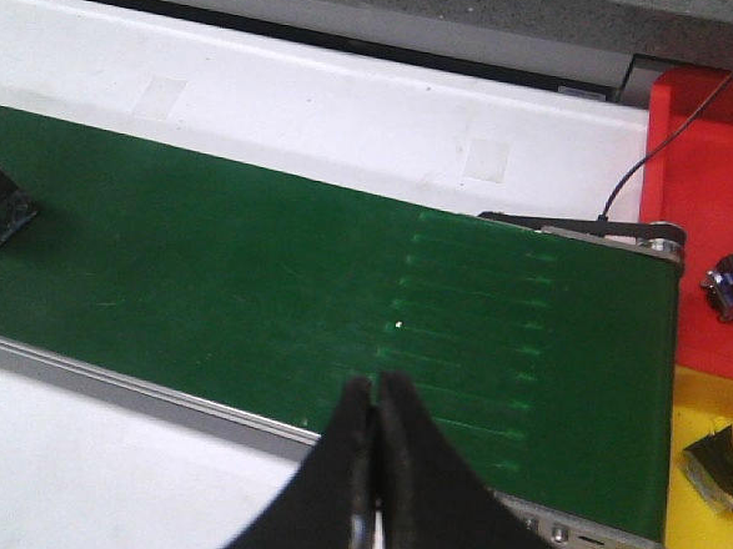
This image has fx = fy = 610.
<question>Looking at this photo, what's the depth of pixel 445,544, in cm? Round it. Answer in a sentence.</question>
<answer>Looking through the camera, pixel 445,544 is about 6 cm away.</answer>
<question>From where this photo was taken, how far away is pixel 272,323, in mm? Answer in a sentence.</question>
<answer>From where the picture was taken, pixel 272,323 is about 328 mm away.</answer>
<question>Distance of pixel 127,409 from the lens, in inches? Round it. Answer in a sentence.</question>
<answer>Seen from the camera, pixel 127,409 lies at a depth of 15 in.</answer>
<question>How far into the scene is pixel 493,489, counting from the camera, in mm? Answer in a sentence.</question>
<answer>The estimated depth of pixel 493,489 from the camera is 280 mm.</answer>
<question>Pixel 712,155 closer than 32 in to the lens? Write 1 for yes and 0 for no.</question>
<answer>1</answer>
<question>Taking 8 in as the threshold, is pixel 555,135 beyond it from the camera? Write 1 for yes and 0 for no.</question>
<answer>1</answer>
